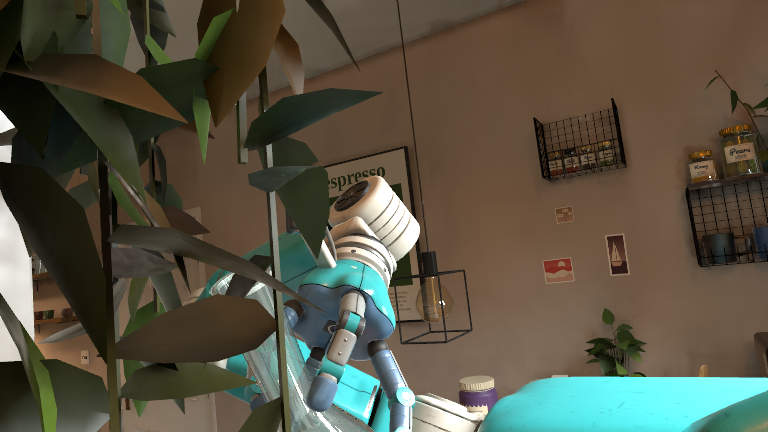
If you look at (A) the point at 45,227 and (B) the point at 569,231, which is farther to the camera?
(B) the point at 569,231

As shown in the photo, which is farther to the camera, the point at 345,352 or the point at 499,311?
the point at 499,311

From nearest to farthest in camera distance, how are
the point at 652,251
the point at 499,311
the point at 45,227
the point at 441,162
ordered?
the point at 45,227 → the point at 652,251 → the point at 499,311 → the point at 441,162

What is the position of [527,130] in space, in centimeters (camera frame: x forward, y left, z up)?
(186.6, -53.6, 31.9)

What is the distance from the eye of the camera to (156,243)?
0.423ft

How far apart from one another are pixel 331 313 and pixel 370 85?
1.967 m

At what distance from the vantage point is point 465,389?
1695mm

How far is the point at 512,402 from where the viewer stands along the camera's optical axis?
0.582 metres

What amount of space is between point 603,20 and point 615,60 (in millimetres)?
152

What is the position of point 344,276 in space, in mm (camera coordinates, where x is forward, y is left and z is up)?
(363, 29, -44)

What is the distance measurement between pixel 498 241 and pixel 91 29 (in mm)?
1842

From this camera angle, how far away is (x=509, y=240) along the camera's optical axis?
1886mm

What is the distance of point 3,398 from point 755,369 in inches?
74.15

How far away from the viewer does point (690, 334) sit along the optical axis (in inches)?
62.47

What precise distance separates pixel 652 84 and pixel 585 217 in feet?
1.605

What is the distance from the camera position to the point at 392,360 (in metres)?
0.366

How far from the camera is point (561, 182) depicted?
1.799 metres

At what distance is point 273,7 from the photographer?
0.145 metres

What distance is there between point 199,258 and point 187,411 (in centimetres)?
302.2

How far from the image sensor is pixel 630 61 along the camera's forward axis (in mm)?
1701

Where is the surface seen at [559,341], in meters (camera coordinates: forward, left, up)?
(1.783, -0.626, -0.448)

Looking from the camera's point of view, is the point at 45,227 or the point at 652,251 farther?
the point at 652,251

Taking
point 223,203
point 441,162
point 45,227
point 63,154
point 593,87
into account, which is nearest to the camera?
point 45,227
